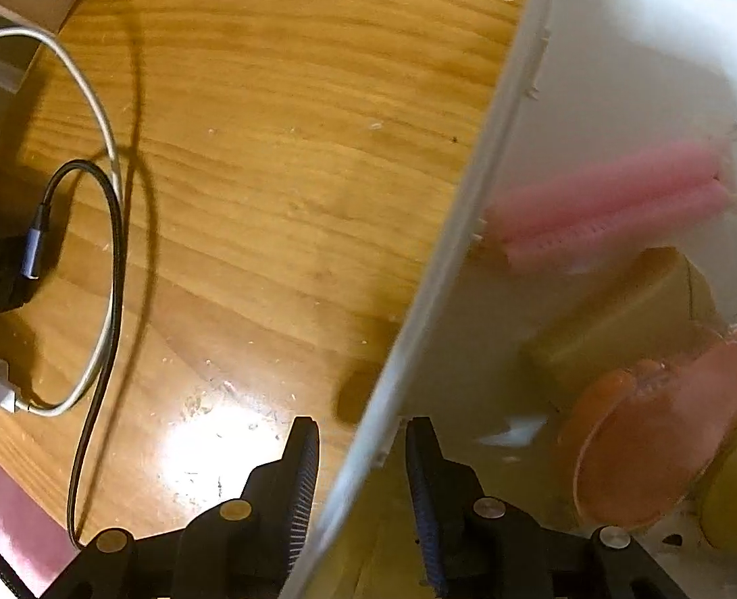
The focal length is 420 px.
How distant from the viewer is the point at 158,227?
267 mm

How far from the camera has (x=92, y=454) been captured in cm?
28.3

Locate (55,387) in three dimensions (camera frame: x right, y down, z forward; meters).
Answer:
(-0.280, 0.074, 0.288)

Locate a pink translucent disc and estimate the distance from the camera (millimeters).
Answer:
(650, 441), 154 millimeters

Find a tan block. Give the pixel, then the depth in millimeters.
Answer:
(616, 313), 182 millimeters

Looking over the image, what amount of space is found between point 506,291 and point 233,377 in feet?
0.59

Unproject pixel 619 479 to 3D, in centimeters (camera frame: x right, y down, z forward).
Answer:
(12.0, 8.3, 15.7)

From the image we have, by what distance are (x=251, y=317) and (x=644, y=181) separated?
25.0 cm

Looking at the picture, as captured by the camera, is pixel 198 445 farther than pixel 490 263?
Yes

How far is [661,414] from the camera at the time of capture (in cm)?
15.3

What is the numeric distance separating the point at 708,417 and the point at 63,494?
1.662 feet

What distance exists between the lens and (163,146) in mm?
265

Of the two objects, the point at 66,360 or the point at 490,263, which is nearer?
the point at 490,263

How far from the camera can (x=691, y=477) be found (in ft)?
0.50

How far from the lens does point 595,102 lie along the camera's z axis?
0.708ft

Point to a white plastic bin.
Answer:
(501,144)

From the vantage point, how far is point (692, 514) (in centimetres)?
18.0

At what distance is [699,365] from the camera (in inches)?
5.89

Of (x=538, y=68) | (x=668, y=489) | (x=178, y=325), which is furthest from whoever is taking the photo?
(x=178, y=325)

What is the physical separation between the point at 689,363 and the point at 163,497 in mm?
363
